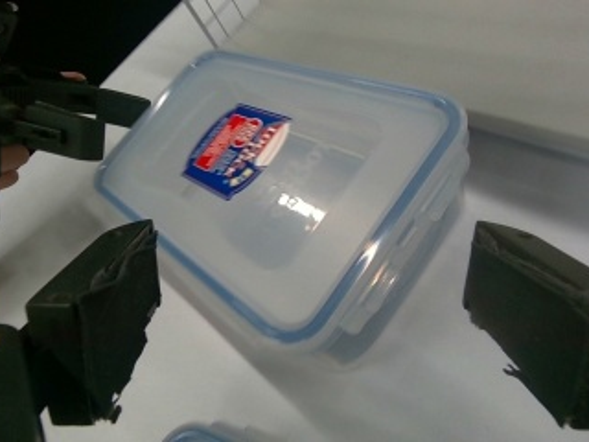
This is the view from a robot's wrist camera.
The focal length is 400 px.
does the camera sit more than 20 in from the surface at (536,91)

No.

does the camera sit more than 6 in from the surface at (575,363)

No.

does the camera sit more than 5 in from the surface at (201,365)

Yes.

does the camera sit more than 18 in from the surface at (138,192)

No.

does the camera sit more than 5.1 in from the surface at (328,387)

Yes.

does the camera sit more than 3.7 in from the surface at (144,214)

Yes.

